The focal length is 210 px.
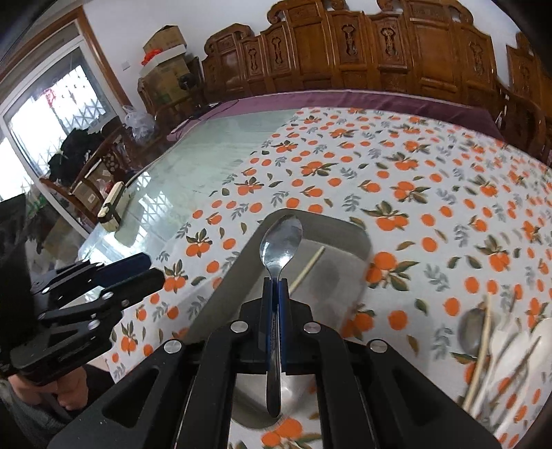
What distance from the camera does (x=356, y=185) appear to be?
0.30m

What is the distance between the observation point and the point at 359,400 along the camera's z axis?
42 mm

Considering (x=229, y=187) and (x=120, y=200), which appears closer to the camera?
(x=229, y=187)

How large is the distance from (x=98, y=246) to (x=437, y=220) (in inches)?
31.60

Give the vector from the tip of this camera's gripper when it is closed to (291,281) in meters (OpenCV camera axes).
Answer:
(0.018, 0.019, 0.109)

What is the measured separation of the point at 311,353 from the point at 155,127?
1.95 m

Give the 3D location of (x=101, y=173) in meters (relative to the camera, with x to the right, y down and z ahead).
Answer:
(-1.238, -0.427, 1.100)

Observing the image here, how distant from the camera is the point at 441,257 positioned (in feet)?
0.63

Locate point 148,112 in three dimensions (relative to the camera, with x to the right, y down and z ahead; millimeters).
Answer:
(-1178, -1124, 1490)

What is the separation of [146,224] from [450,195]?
0.61 m

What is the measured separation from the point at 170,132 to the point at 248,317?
169.0 centimetres

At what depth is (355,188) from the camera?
0.987 ft

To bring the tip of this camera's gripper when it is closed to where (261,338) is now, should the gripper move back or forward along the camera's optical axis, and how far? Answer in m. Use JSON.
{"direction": "back", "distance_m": 0.053}

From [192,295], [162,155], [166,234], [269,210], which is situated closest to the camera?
[192,295]

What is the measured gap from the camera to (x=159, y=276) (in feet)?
0.47

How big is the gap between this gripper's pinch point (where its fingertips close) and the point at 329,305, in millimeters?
104

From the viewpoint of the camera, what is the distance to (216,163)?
50.6 centimetres

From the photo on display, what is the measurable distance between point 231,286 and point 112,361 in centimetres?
27.7

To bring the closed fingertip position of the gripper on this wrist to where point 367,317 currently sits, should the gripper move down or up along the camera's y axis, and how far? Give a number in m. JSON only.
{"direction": "down", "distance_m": 0.049}

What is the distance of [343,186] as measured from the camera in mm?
311

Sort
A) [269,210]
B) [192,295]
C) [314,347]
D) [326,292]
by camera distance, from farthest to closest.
[269,210] > [192,295] > [326,292] > [314,347]

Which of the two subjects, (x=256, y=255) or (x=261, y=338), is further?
(x=256, y=255)

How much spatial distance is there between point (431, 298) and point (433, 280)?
21mm

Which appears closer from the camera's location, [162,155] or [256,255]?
[256,255]

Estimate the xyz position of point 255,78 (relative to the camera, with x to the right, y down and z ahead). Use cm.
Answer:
(-13.6, -110.2, 122.8)

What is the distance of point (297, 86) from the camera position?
1.10 meters

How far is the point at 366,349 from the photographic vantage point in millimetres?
65
